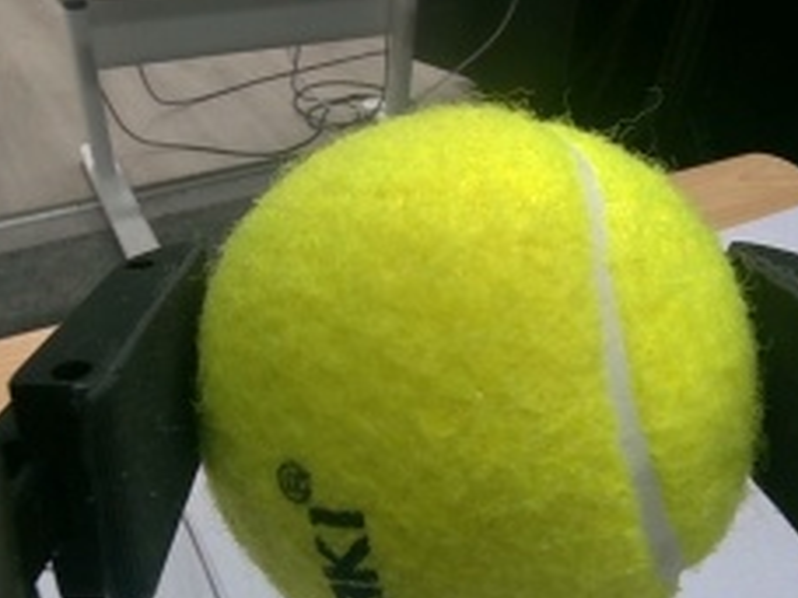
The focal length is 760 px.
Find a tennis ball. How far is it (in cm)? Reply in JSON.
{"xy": [481, 354], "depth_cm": 7.3}
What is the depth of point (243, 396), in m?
0.086
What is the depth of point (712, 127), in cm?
154.8
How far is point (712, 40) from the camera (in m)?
1.421
